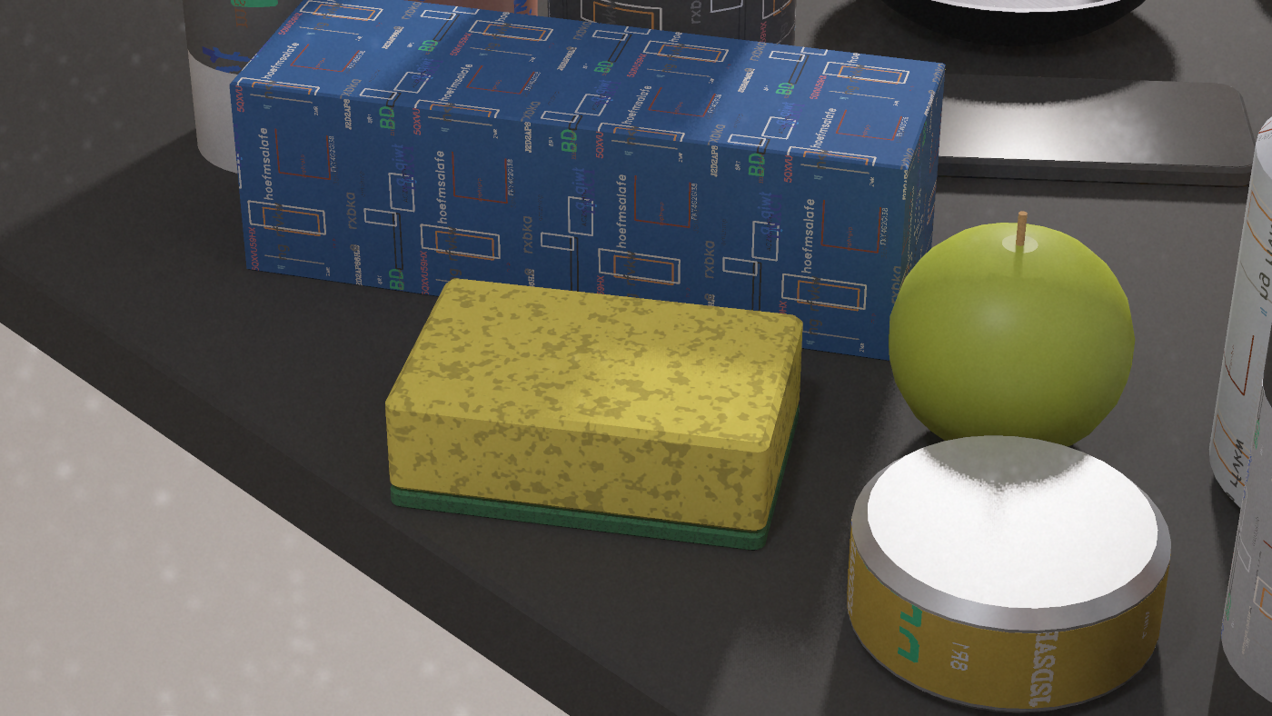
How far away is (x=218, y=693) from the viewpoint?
186.8cm

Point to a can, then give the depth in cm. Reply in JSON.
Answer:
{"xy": [1008, 573], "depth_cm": 65.9}

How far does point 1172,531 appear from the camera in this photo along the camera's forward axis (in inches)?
28.84

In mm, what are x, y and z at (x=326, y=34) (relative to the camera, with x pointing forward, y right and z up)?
(843, -103, 107)

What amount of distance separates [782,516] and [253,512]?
1.366 meters

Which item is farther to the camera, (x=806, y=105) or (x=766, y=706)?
(x=806, y=105)

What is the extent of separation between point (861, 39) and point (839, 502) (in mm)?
309

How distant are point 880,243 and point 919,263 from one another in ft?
0.109

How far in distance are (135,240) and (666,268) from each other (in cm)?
19.1

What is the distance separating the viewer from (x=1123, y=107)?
0.935 metres

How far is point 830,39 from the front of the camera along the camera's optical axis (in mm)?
1001

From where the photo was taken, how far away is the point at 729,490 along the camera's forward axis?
713 millimetres

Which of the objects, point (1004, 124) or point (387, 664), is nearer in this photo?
point (1004, 124)

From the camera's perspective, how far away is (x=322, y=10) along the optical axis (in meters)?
0.859

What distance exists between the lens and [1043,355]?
720mm

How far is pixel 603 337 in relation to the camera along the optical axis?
2.460ft

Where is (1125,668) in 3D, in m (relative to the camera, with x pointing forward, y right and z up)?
(0.666, 0.128, -0.081)
